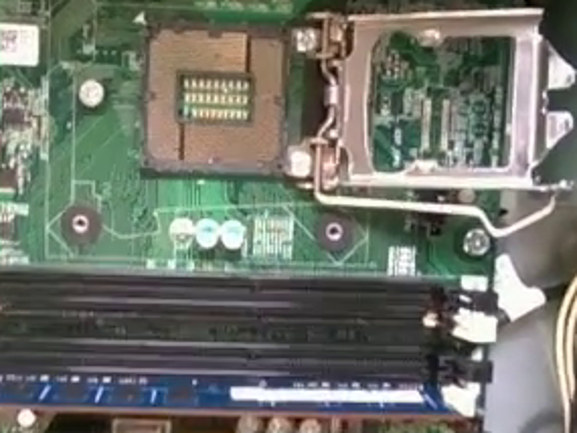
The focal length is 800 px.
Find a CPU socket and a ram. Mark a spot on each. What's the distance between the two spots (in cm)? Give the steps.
CPU socket: pixel (221, 100), depth: about 23.3 cm
Ram: pixel (215, 393), depth: about 22.4 cm
Gap across the image: about 8.4 cm
Depth gap = 23.3 - 22.4 = 0.9 cm
Straight-line distance = sqrt(gap across the image^2 + depth gap^2) = sqrt(8.4^2 + 0.9^2) = 8.4 cm
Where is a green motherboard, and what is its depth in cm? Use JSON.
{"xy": [65, 164], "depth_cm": 23.4}
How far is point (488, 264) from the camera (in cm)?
24.2
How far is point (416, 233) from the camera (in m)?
0.24
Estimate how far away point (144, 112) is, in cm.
23.2
